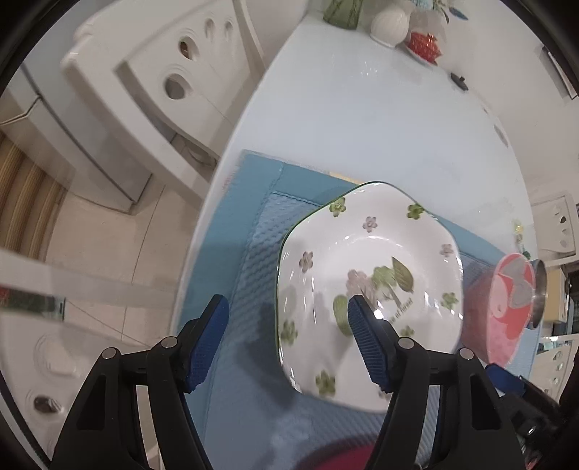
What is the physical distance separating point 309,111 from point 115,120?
213 millimetres

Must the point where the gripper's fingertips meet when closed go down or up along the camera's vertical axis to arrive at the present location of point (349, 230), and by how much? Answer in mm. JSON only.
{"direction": "up", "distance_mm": 44}

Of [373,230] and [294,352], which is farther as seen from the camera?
[373,230]

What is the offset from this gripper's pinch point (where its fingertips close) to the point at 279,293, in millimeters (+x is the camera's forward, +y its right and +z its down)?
(12, -5, 0)

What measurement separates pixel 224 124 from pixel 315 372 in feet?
1.09

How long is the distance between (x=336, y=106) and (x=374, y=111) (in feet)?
0.20

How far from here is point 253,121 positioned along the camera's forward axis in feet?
0.72

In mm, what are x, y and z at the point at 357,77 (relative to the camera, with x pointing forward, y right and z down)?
(279, 115, -269)

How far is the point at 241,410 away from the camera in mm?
144

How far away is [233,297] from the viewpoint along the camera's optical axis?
16.6cm

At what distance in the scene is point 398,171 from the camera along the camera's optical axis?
0.24 m

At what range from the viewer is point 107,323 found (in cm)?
70.1

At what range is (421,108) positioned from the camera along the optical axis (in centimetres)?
29.3

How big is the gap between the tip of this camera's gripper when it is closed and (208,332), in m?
0.06

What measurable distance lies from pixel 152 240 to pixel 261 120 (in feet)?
2.79

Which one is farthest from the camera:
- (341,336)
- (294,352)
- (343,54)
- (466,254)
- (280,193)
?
(343,54)

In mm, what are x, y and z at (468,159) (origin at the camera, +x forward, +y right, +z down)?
(286, 333, -151)

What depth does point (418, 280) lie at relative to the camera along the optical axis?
7.26 inches

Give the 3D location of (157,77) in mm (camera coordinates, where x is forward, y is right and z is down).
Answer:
(153, -136, -170)

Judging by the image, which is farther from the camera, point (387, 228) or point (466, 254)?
point (466, 254)

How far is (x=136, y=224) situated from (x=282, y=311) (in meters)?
0.99

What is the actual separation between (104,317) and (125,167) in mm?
669

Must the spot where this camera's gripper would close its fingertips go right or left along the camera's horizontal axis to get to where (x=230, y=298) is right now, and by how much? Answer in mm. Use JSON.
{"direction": "left", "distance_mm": 45}

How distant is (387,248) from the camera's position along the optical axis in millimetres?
189

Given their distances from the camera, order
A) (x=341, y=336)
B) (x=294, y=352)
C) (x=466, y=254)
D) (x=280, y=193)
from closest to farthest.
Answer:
1. (x=294, y=352)
2. (x=341, y=336)
3. (x=280, y=193)
4. (x=466, y=254)

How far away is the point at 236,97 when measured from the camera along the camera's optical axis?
30.5 centimetres

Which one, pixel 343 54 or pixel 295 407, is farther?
pixel 343 54
